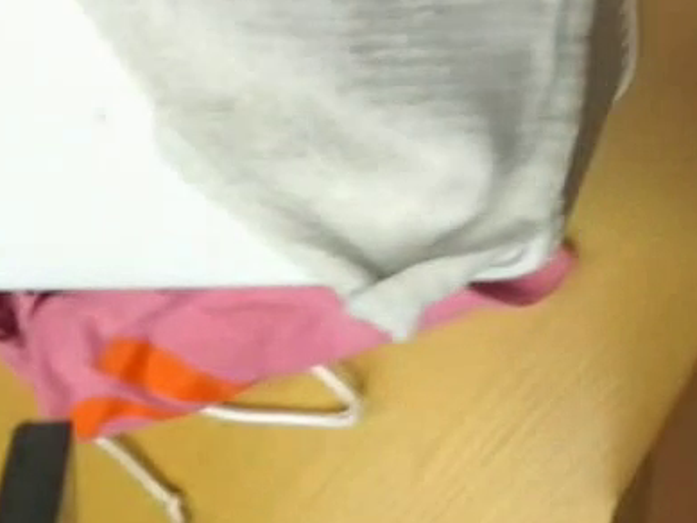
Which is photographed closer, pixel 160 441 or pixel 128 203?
pixel 128 203

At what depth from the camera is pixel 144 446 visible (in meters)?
0.673

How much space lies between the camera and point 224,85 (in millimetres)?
360

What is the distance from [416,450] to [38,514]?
0.508 metres

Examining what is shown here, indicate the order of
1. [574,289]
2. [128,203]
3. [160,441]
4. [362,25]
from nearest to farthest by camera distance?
[362,25]
[128,203]
[574,289]
[160,441]

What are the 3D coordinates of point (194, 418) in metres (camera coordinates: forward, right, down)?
(0.656, -0.078, 0.079)

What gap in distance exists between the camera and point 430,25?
0.344 meters

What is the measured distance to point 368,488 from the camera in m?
0.647

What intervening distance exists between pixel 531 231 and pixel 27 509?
25.1cm

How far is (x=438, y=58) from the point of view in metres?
0.346

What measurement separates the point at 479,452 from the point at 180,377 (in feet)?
0.473

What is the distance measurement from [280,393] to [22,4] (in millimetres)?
290

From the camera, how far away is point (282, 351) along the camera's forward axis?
0.574 m

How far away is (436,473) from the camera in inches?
24.85

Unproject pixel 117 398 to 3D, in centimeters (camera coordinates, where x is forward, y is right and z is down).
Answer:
(60.3, -10.8, 6.4)

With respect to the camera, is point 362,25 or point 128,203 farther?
point 128,203

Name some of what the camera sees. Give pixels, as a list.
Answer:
- pale cord [296, 414]

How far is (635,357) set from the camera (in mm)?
574
